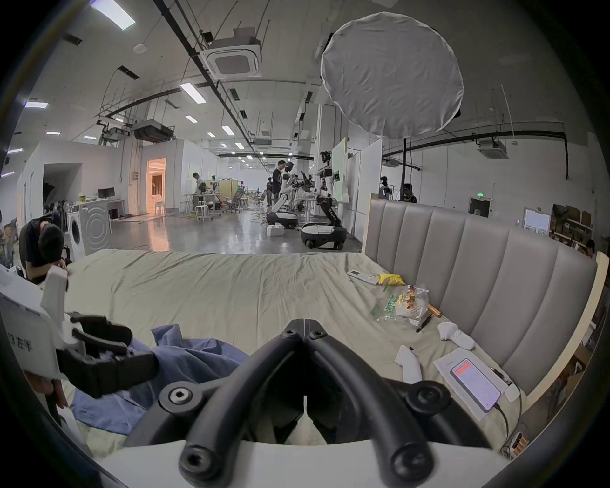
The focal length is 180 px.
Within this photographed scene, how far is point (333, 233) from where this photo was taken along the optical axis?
8.758 feet

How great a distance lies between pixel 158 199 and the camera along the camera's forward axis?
5.525m

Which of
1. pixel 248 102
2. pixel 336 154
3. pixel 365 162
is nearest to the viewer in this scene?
pixel 365 162

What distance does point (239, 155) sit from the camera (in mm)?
6405

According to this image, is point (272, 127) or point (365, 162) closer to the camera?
point (365, 162)

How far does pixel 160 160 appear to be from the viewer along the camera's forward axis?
202.39 inches

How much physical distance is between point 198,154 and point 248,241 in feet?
19.635

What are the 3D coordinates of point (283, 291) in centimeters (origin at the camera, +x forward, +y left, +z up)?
(63.4, 8.0, -17.2)

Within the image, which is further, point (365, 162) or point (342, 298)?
point (365, 162)

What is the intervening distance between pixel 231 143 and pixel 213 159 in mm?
1030

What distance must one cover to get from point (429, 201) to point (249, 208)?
7.452 m

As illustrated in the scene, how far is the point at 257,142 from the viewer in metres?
6.674

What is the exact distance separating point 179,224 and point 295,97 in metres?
5.815

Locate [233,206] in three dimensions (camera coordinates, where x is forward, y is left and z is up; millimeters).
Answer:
(6173, 2615, 1358)

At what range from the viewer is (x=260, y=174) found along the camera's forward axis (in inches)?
267.85

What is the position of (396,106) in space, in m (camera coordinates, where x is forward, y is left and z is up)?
(0.750, -0.529, 0.795)

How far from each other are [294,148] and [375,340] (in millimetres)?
7732

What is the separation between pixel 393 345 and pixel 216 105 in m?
7.859

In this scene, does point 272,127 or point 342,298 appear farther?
point 272,127

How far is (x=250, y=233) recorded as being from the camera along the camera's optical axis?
12.077 feet

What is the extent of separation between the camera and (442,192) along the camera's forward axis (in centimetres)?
568.9

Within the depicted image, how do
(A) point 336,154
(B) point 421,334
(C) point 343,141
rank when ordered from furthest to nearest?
(A) point 336,154
(C) point 343,141
(B) point 421,334

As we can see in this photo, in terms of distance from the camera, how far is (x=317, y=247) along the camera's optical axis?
277.4cm
